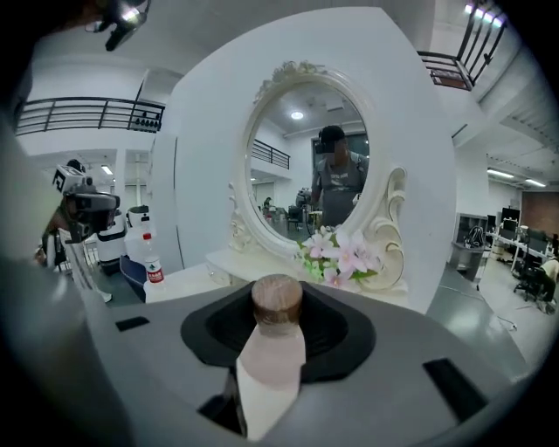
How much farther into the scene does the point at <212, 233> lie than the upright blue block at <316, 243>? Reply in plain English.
I can't see the upright blue block here.

